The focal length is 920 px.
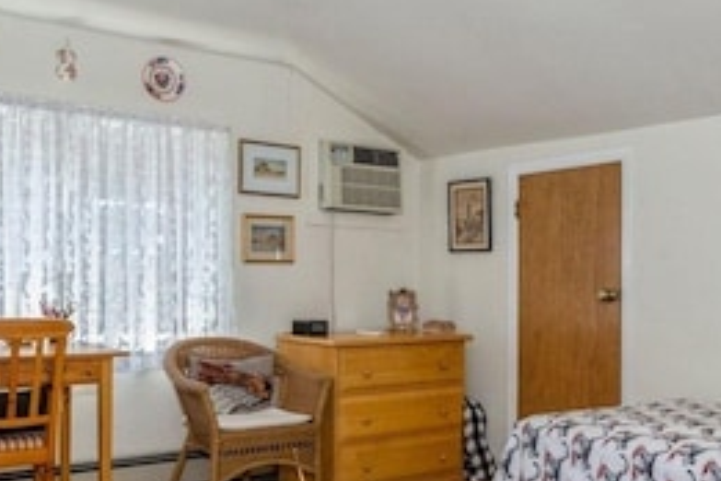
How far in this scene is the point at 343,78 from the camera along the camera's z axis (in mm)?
5231

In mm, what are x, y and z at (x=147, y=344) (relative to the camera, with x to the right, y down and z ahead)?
(-1075, 531, 4586)

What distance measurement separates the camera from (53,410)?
346 centimetres

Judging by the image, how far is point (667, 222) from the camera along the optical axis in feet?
14.2

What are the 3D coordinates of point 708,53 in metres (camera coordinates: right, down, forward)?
(1.37, -0.72, 3.75)

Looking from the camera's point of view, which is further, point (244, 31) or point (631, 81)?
point (244, 31)

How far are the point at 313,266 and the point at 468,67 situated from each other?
144 centimetres

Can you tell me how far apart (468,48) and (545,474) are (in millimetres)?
2118

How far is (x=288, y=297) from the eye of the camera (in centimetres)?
514

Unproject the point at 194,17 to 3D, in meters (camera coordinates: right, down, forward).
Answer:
(-0.83, -1.08, 4.74)

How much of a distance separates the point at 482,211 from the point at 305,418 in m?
1.73

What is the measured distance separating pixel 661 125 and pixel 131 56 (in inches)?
102

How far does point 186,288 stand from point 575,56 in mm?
2193

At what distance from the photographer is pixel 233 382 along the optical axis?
4504 millimetres

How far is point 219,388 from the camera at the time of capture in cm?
445

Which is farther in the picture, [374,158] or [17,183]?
[374,158]

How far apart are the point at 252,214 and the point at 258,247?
18cm

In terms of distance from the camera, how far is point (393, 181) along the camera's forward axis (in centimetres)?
555

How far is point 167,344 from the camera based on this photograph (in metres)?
4.63

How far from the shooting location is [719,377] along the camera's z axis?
13.2 feet

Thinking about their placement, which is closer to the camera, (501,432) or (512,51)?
(512,51)
